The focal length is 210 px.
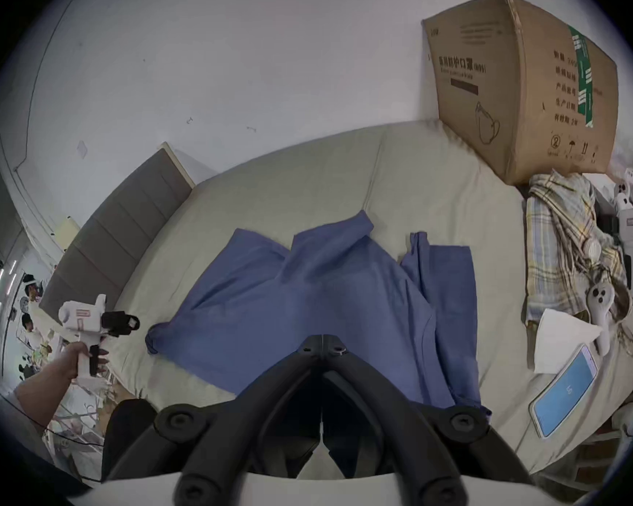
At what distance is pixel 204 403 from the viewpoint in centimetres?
27.5

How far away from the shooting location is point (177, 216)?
92.3 centimetres

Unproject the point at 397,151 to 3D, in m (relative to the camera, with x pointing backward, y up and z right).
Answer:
(-0.594, 0.334, 0.266)

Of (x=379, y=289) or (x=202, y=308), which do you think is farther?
(x=202, y=308)

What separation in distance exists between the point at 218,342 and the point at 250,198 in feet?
1.686

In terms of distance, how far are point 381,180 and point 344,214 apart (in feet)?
0.520

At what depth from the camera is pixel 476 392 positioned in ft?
0.517

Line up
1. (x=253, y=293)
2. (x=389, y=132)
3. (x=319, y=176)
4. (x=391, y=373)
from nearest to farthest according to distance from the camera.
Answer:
(x=391, y=373) < (x=253, y=293) < (x=319, y=176) < (x=389, y=132)

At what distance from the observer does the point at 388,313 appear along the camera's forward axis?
276 millimetres

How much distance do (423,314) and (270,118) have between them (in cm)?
104.5

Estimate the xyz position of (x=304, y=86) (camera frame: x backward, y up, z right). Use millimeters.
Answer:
(-733, 751, -59)

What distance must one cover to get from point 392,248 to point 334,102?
800mm

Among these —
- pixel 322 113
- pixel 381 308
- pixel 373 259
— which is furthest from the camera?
pixel 322 113

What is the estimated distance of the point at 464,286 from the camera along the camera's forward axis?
263 mm

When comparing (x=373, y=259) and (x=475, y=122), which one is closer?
(x=373, y=259)

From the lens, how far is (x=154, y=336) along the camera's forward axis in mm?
394

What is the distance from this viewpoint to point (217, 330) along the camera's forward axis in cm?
36.6

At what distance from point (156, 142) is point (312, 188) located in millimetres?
1237

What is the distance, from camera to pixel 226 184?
0.924 metres

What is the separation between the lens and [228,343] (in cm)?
34.0

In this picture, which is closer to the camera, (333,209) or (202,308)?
(202,308)

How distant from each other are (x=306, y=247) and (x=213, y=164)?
1.079 meters

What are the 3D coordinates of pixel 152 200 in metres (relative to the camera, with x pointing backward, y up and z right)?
(-0.895, 0.285, -0.915)
